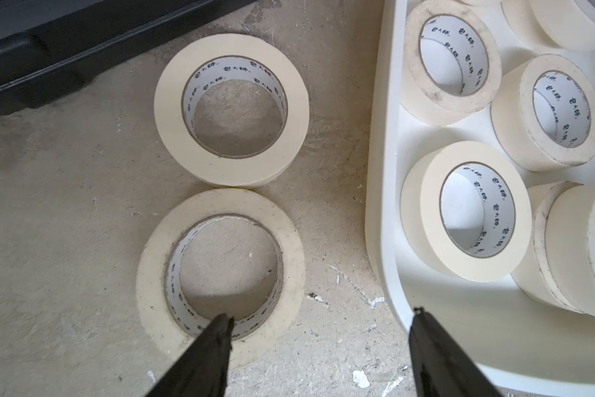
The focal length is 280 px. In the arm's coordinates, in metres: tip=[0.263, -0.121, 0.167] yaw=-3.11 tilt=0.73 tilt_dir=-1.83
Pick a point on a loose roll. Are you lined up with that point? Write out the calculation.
Loose roll: at (152, 276)
Going straight down, the gripper lands at: (287, 280)
Gap right in the image ≈ -0.090 m
Gap up in the image ≈ 0.005 m
Image right, in the arm's axes = (cos(yaw), sin(yaw)) = (cos(-3.11), sin(-3.11)) = (-1.000, -0.032)
Image up, in the arm's axes = (-sin(yaw), cos(yaw)) = (0.032, -1.000)
Move = gap right · image right + gap up · image up = -0.090 · (-1.000, -0.032) + 0.005 · (0.032, -1.000) = (0.090, -0.002) m
Target = tip + move = (0.263, -0.121) + (0.090, -0.002) = (0.353, -0.123) m
Distance to move = √(0.090² + (-0.002)²) = 0.090 m
Lined up (within 0.02 m)? 0.090 ≥ 0.02, so no
